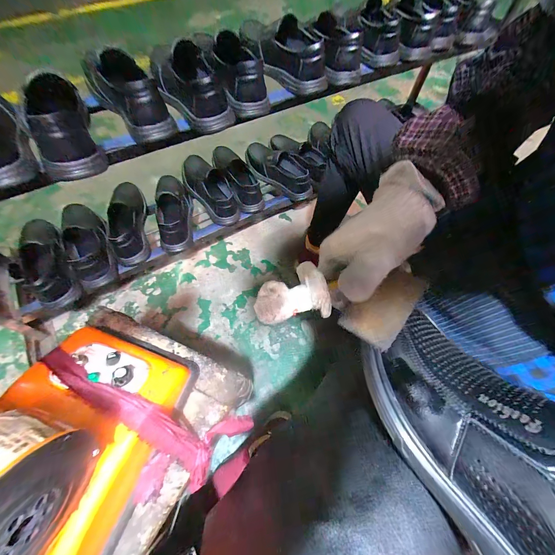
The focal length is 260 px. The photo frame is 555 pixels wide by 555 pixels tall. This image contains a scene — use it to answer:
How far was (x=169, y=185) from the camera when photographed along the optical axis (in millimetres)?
785

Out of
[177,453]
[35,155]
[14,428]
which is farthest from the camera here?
[35,155]

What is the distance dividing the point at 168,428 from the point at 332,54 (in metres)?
0.761

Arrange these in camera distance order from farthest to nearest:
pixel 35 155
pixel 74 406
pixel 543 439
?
pixel 35 155
pixel 74 406
pixel 543 439

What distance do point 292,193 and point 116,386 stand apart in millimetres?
713

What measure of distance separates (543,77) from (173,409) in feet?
1.726

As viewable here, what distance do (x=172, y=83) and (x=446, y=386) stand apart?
0.728m

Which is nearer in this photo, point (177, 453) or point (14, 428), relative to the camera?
point (14, 428)

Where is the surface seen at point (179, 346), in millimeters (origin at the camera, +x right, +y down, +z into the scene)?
(-161, 113, 424)

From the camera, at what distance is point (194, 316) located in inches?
29.85

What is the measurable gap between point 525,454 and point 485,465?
0.94 inches

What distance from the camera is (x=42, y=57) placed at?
57.3cm

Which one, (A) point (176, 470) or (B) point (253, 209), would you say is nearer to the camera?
(A) point (176, 470)

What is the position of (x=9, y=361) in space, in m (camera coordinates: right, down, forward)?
(-0.721, 0.226, 0.693)

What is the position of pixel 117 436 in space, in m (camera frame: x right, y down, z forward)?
(-0.176, 0.175, 0.283)

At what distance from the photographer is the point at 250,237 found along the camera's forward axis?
0.912 meters

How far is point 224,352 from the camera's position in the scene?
2.324 ft

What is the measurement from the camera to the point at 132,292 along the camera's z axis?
2.627 feet

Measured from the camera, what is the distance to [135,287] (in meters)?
0.811

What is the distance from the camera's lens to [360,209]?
651mm

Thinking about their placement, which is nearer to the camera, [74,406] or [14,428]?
[14,428]

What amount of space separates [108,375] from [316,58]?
2.313ft

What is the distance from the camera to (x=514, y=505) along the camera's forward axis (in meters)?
0.156
